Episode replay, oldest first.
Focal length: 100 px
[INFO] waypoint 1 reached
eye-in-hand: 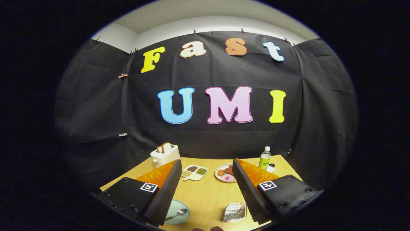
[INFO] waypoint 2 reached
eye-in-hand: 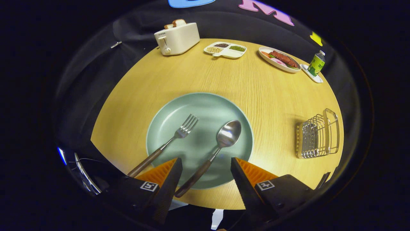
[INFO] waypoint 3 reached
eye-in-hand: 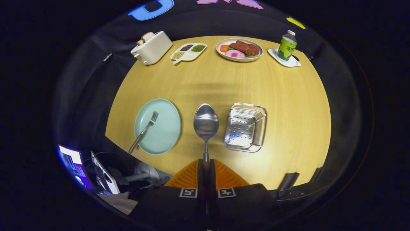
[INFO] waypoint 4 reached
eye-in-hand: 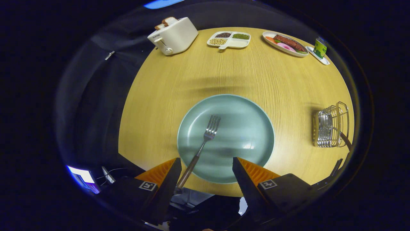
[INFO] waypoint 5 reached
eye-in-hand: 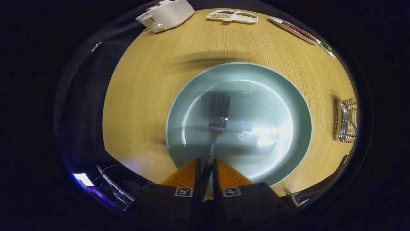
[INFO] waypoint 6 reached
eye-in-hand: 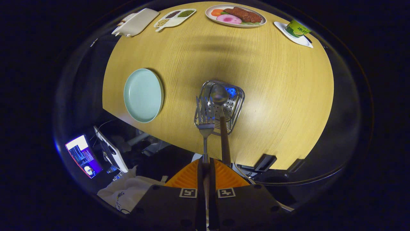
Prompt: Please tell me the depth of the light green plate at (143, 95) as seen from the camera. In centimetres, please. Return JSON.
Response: {"result_cm": 32.1}

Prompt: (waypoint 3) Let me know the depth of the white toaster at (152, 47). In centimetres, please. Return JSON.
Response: {"result_cm": 34.7}

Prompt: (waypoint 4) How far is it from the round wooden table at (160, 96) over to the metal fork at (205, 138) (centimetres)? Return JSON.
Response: {"result_cm": 21.5}

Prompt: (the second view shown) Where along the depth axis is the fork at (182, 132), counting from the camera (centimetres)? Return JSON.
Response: {"result_cm": 20.8}

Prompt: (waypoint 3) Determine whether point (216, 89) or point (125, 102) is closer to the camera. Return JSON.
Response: {"result": "point (216, 89)"}

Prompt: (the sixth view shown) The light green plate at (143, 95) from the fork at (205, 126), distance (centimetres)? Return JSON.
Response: {"result_cm": 30.1}

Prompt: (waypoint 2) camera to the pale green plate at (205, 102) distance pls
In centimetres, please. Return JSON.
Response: {"result_cm": 22.9}

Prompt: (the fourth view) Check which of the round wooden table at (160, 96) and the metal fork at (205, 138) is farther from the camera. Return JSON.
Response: {"result": "round wooden table"}

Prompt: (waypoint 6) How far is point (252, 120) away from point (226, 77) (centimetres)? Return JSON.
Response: {"result_cm": 14.9}

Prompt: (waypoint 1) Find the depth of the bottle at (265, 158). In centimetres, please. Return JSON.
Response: {"result_cm": 48.2}

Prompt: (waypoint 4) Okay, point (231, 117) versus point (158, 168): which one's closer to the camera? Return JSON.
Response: {"result": "point (158, 168)"}

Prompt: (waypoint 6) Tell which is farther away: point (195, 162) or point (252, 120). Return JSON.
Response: {"result": "point (252, 120)"}

